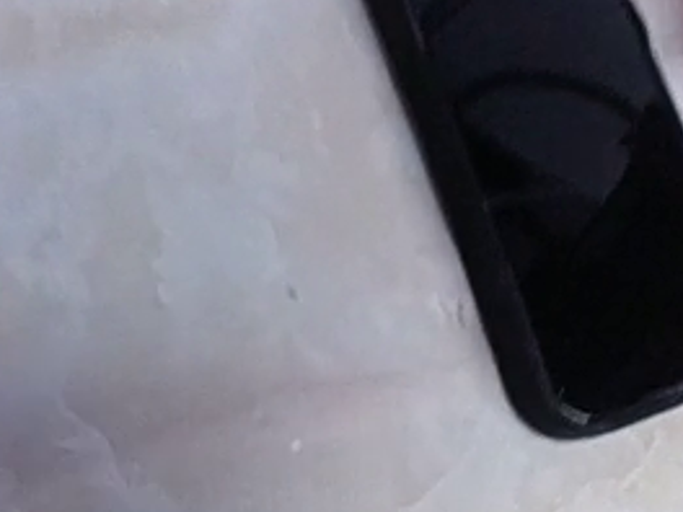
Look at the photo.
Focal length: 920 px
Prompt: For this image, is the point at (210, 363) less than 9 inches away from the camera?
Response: yes

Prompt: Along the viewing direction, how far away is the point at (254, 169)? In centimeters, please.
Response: Around 17.9 centimeters.

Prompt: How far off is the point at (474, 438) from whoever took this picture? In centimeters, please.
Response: I'd say 18.0 centimeters.

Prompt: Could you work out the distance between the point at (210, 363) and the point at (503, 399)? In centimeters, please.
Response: Roughly 6.2 centimeters in a straight line.

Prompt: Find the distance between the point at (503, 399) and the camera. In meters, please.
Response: Somewhere near 0.186 meters.

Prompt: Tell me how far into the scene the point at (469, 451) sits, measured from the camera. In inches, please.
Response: Its depth is about 7.0 inches.

